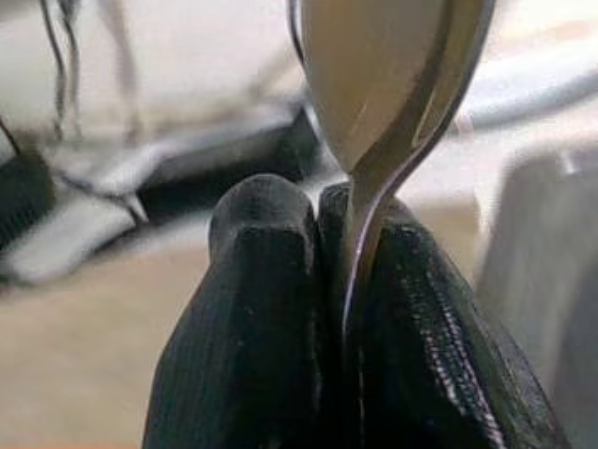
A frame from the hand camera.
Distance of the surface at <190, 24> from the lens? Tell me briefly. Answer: Roughly 48.4 cm from the viewpoint.
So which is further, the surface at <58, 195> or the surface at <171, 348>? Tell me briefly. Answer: The surface at <58, 195>.
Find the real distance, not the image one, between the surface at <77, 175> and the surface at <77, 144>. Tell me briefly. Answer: Looks like 2.7 cm.
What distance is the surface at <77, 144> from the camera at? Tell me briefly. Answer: About 59.2 cm from the camera.
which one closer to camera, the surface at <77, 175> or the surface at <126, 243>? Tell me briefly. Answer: The surface at <126, 243> is closest.
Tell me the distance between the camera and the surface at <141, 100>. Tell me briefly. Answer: That's 54.2 cm.
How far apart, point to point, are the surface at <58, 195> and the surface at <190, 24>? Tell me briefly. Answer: That's roughly 23.2 cm.
